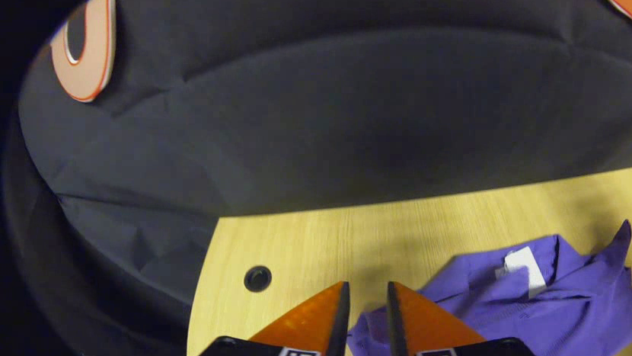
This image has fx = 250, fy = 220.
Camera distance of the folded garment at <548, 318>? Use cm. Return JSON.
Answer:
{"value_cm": 15.3}
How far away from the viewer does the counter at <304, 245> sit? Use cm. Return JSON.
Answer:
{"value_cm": 40.5}
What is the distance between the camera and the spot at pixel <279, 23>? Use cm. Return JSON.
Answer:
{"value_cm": 14.2}
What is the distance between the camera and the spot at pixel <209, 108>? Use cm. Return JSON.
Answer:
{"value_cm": 21.5}
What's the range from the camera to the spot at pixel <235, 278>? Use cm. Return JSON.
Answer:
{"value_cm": 39.6}
